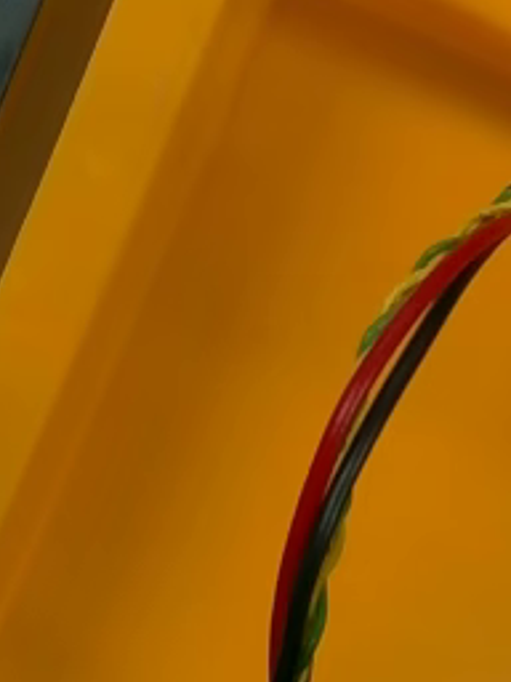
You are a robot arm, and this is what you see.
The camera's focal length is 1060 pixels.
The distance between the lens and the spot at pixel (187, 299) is 24.4 cm.
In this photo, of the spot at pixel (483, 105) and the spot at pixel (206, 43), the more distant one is the spot at pixel (483, 105).
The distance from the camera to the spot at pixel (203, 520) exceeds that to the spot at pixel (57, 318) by 8.1 cm.
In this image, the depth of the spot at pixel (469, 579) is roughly 26.0 cm.
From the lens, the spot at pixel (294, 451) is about 25.3 cm away.
